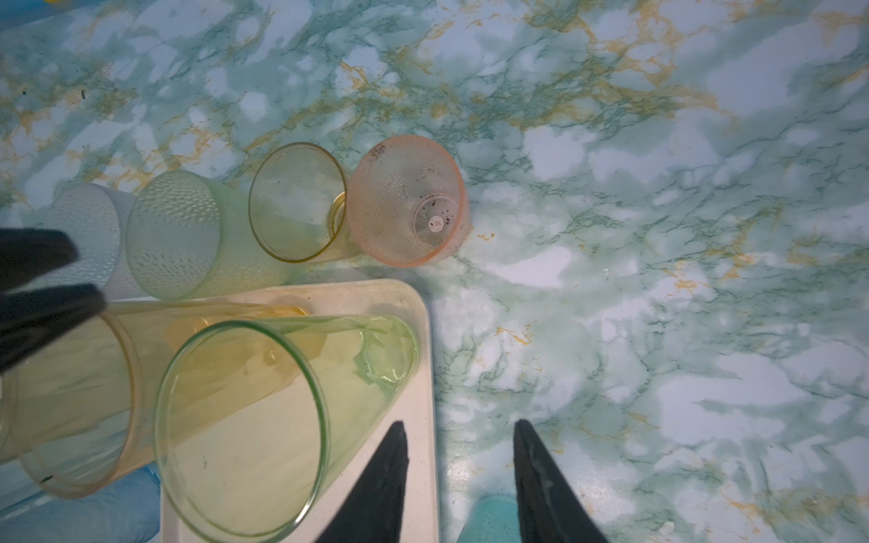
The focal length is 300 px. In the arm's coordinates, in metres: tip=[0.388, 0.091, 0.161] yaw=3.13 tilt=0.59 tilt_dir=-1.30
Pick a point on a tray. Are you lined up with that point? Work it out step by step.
Tray: at (381, 297)
Going straight down, the gripper lands at: (486, 353)
Gap right in the image: about -0.090 m
Gap up in the image: about 0.041 m
Image right, in the arm's axes = (cos(yaw), sin(yaw)) = (cos(3.13), sin(3.13)) = (-1.000, 0.012)
Image up, in the arm's axes = (-sin(yaw), cos(yaw)) = (-0.012, -1.000)
Move = gap right * image right + gap up * image up = -0.090 * (-1.000, 0.012) + 0.041 * (-0.012, -1.000) = (0.090, -0.042) m
New position = tip + move = (0.388, 0.091) + (0.090, -0.042) = (0.478, 0.049) m
Length of the move = sqrt(0.090^2 + (-0.042)^2) = 0.099 m
Lined up (within 0.02 m)? 0.099 >= 0.02, so no
